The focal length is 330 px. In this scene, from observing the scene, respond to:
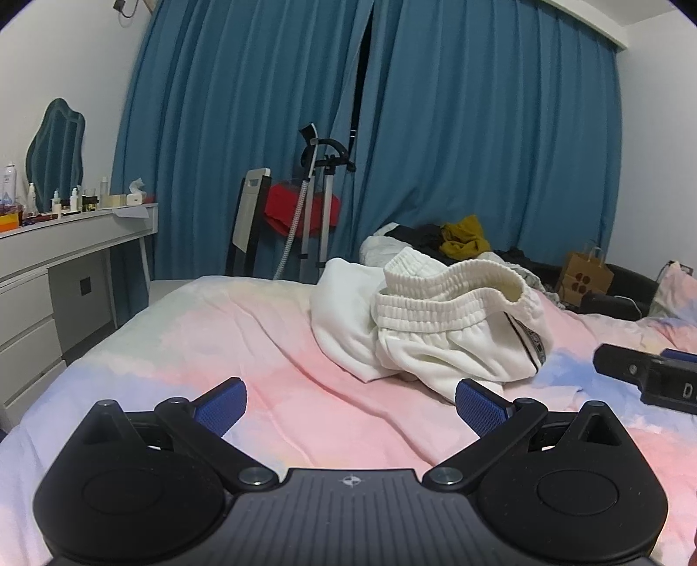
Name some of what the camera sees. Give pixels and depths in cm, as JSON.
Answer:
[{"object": "ribbed elastic waistband", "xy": [440, 322], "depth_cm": 44.1}]

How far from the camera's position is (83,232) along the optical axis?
0.931 metres

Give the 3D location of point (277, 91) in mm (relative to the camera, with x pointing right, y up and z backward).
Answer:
(-401, 1124, -1436)

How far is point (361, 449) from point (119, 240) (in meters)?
1.460

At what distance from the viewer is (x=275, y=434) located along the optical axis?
0.320 metres

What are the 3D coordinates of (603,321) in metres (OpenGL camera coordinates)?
(0.727, -0.052, -0.744)

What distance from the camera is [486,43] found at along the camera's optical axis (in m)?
1.365

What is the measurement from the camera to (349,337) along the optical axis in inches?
18.78

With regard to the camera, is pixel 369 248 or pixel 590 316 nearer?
pixel 590 316

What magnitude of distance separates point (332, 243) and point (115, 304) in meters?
1.426

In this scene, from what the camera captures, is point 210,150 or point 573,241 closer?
point 210,150

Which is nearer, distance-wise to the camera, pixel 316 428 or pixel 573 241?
pixel 316 428

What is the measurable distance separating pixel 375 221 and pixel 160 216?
1219 mm

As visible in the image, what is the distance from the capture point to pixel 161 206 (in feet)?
5.141

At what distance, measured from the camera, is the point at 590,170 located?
1.598m

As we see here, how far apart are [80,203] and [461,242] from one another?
1830 mm

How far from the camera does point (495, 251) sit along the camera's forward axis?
1686 mm

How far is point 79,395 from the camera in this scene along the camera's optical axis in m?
0.249
